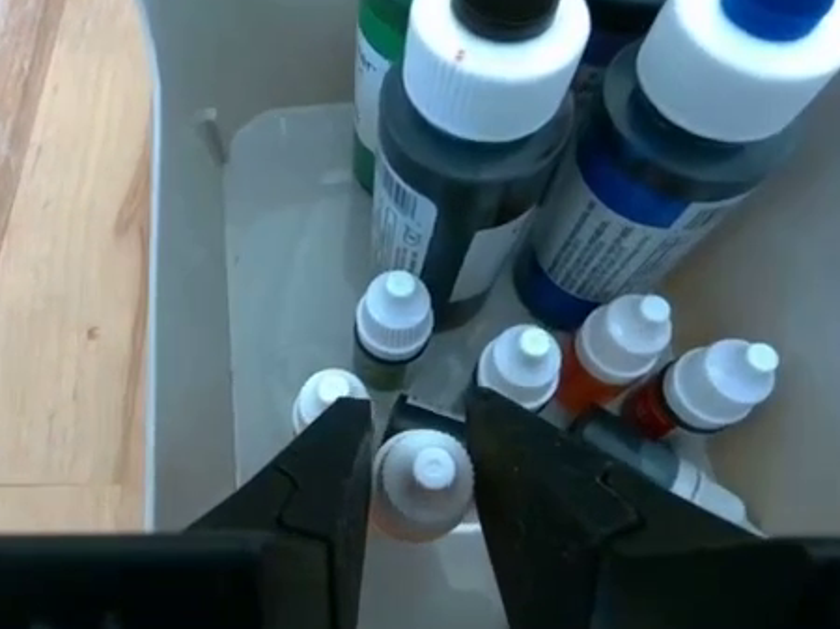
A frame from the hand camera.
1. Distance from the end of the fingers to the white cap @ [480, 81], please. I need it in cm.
~5.6 cm
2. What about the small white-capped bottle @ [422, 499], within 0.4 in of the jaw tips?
Nope
